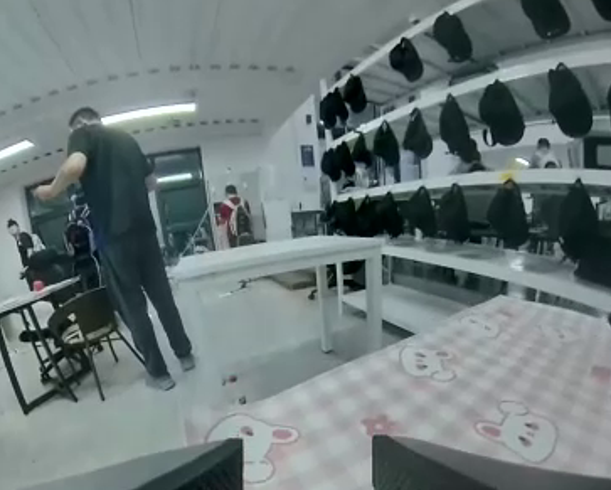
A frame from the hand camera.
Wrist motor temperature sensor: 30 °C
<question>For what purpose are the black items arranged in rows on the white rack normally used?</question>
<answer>Carrying belongings</answer>
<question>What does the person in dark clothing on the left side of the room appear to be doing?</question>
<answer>The person is standing with one arm bent and raised.</answer>
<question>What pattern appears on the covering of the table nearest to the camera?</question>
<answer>Pink and white checks with cartoon rabbits</answer>
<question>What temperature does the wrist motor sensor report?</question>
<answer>30 °C</answer>
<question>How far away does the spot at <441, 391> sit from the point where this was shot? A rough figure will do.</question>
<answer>About 247 mm from the camera.</answer>
